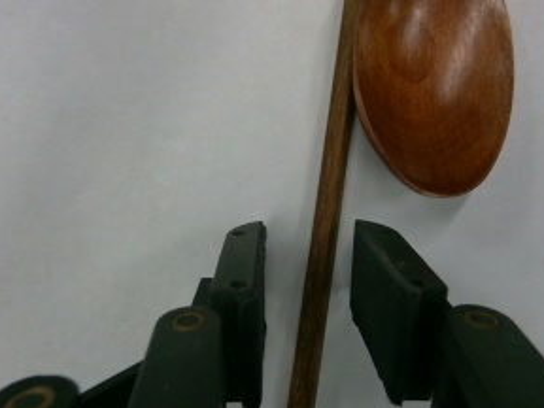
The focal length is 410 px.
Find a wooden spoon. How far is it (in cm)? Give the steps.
Location: (433, 44)
Endpoints: (356, 98), (510, 98)
Size in the image = 510 − 356 = 154 px
Physical size ≈ 3.9 cm
Depth = focal length × physical size / size in the image = 410 × 3.9 / 154 = 10.4 cm
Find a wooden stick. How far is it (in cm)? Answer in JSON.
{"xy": [318, 255], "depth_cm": 11.4}
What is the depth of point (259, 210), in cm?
11.5
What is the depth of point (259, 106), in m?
0.11
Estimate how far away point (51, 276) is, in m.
0.12
